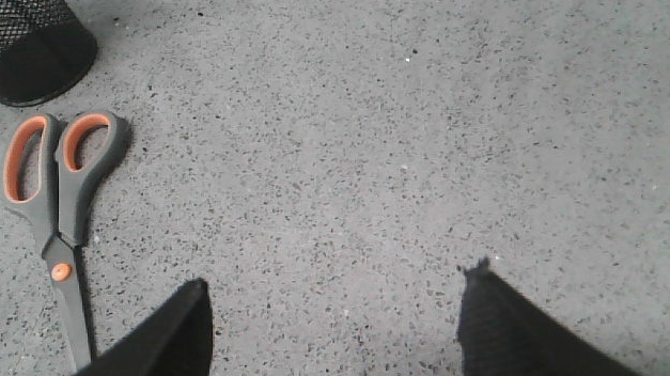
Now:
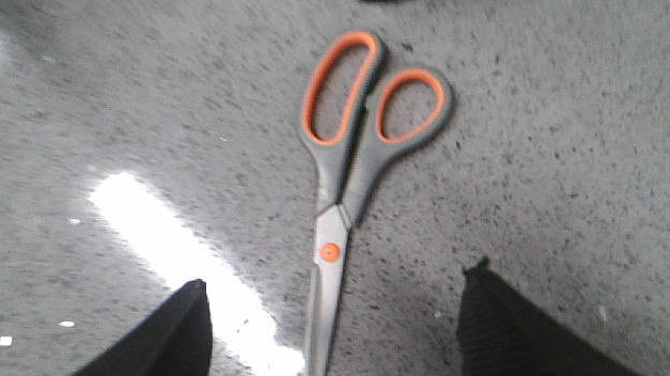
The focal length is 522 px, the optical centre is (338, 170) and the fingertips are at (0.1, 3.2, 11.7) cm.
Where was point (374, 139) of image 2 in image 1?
[69, 174]
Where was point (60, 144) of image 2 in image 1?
out of view
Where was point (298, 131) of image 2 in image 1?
[11, 209]
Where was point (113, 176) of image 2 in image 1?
out of view
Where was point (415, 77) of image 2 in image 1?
[88, 124]
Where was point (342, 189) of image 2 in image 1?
[56, 222]
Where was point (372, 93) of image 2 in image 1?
[57, 149]
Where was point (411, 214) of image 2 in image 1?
[127, 211]
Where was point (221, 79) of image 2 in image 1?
out of view
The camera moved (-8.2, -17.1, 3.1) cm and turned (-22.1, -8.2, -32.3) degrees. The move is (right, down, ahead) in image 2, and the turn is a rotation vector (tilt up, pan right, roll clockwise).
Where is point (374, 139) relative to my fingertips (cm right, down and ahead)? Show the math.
Same point in image 1: (69, 174)
Lens distortion: small
With the camera's turn undone = (69, 174) rotated by (22.1, 8.2, 32.3) degrees = (227, -160)
Shift in y = -160 - 139 = -299 px
Pixels from centre = -160 - 170 = -330 px
Depth = (focal length * move down - pixels from centre * move ahead) / shift = (522 * (-17.1) - (-330) * 3.1) / (-299) = (-8926.2 - (-1023)) / (-299) = -7903.2 / (-299) = 26.4 cm
Right of the camera = (x - centre x) * depth / focal length = (374 - 338) * 26.4 / 522 = 1.8 cm
Down from the camera = (y - centre y) * depth / focal length = (139 - 170) * 26.4 / 522 = -1.6 cm
From the fingertips = (right, down, depth) - fingertips = (1.8, -1.6, 26.4) - (0.1, 3.2, 11.7) = (1.7, -4.8, 14.7) cm
Between the fingers? no
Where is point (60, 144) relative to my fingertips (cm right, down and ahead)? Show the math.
Same point in image 1: out of view, so can't triangulate
Depth by eye ≈ 28.8 cm
Right of the camera = (x - centre x) * depth / focal length = (60 - 338) * 28.8 / 522 = -15.3 cm
Down from the camera = (y - centre y) * depth / focal length = (144 - 170) * 28.8 / 522 = -1.4 cm
From the fingertips = (right, down, depth) - fingertips = (-15.3, -1.4, 28.8) - (0.1, 3.2, 11.7) = (-15.4, -4.6, 17.1) cm
Between the fingers? no
